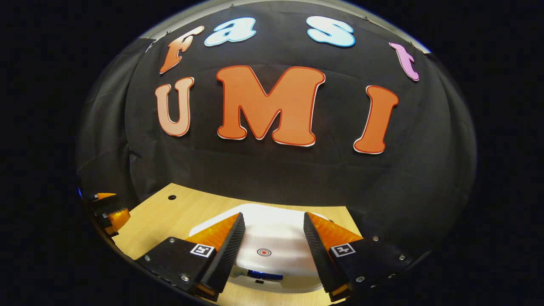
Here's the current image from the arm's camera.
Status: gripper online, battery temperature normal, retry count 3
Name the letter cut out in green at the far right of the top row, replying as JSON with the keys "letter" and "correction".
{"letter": "t", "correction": "The letter at the far right of the top row is pink or purple, not green."}
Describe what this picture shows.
A fisheye view past two black and orange gripper fingers shows a light wooden table with a shiny silver-white object on it, in front of a black cloth backdrop with colorful letters on it.
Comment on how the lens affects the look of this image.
The wide fisheye lens curves the scene and leaves the corners black.
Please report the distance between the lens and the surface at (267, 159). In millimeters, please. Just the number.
498
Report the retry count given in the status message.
3 retries
